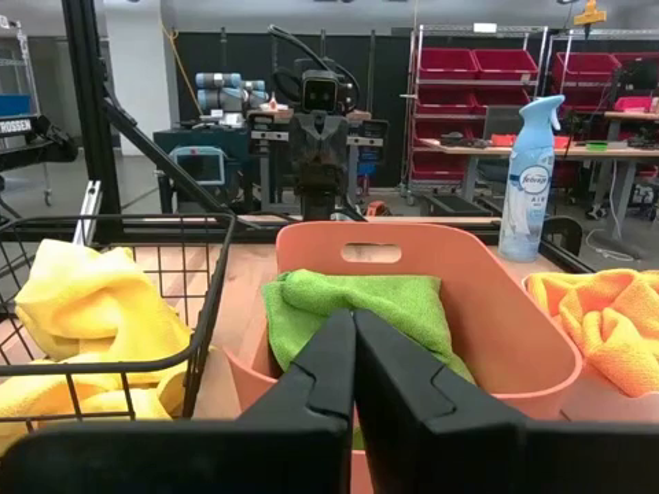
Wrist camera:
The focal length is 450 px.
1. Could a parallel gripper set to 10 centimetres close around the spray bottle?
yes
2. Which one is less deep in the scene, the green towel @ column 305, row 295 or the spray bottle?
green towel
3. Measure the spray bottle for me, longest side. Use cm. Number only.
23.4
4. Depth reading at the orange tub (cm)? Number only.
28.4
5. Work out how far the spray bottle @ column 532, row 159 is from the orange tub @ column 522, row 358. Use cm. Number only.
44.3
